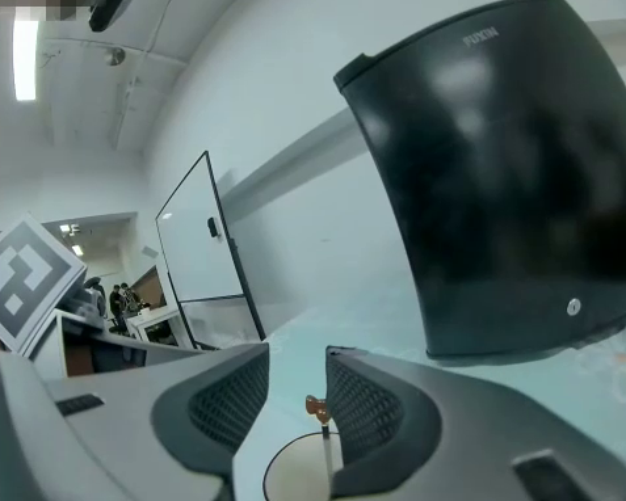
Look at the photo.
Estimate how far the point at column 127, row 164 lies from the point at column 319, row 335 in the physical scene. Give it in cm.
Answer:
about 337.2 centimeters
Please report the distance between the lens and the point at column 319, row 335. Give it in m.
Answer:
about 0.508 meters
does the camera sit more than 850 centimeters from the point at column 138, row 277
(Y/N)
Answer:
N
